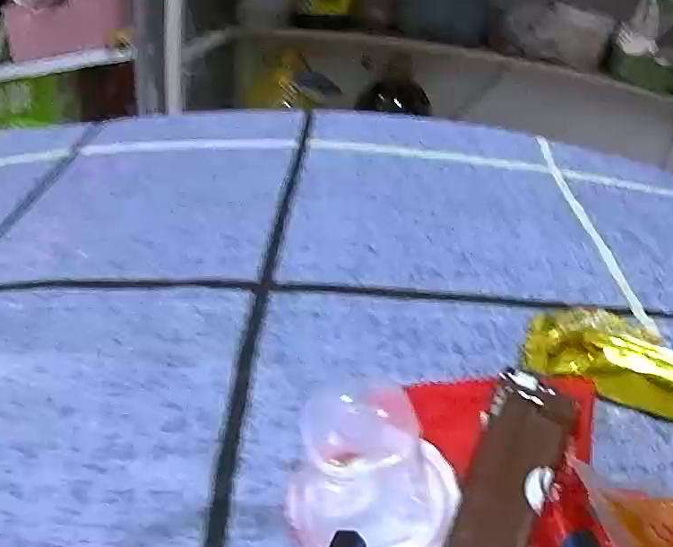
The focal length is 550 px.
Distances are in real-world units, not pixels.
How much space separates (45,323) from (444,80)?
3.548ft

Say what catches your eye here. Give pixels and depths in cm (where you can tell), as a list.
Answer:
- clear plastic lid [369, 492]
- brown bar wrapper [500, 529]: 12.1 cm
- long gold wrapper [656, 377]: 16.5 cm
- red wrapper [459, 412]: 15.9 cm

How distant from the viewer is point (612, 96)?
1.103 meters

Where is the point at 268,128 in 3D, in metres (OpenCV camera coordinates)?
(-0.050, -0.101, 0.373)

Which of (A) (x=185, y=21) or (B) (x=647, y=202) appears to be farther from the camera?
(A) (x=185, y=21)

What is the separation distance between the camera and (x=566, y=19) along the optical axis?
0.891 m

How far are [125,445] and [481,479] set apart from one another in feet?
0.353

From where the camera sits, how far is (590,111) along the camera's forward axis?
113.4 cm

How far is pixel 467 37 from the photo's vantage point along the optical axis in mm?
943

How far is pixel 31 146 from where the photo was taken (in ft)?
1.215

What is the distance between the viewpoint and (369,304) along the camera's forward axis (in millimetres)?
218

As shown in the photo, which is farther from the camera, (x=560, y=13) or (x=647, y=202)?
(x=560, y=13)

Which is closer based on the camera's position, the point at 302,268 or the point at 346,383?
the point at 346,383

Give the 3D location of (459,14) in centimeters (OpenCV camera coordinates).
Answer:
(19.3, -48.5, 92.1)

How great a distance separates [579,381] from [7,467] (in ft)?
0.625

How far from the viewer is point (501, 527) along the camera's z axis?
121 mm

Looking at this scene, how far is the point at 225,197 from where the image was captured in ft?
0.955

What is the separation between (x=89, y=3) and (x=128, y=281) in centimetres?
66.2
